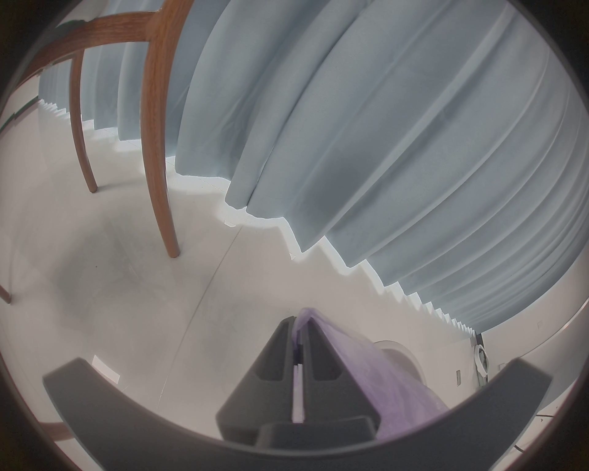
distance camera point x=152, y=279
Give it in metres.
0.250 metres
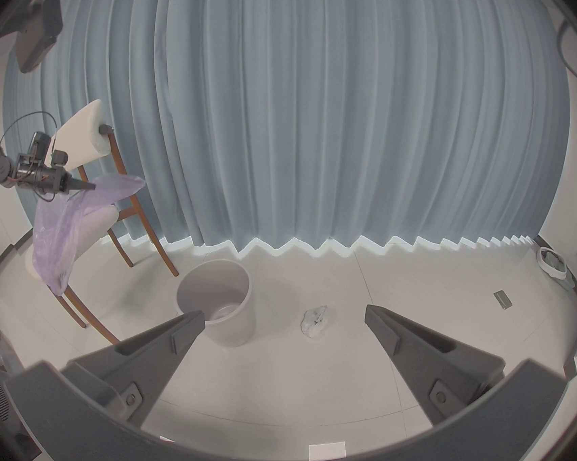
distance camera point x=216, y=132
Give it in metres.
0.567 metres
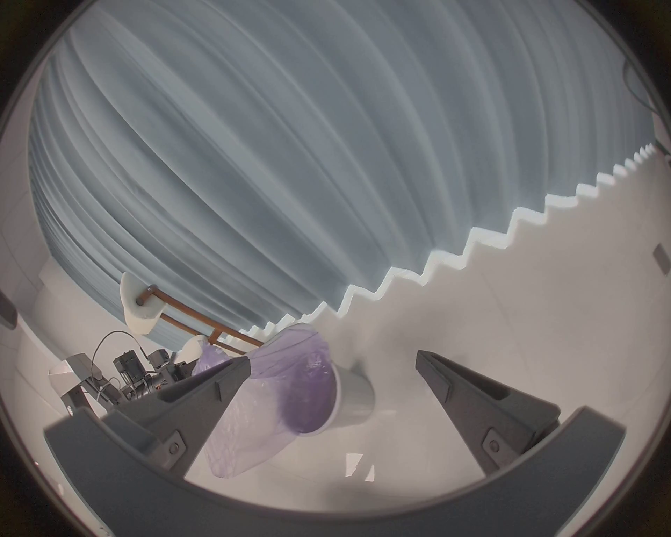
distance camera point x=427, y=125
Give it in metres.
0.325 metres
